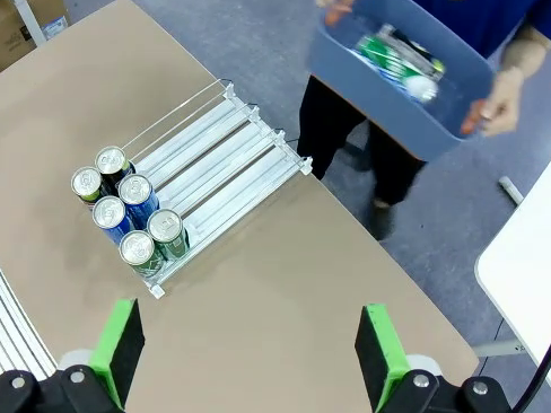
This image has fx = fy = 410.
If a spotlight crossed the photo starting at the right edge, would it light the blue can seen at 137,193 after or before lighting the centre? -> after
Which way should the gripper drift, right or left, to steer clear of the blue can seen at 137,193? -> right
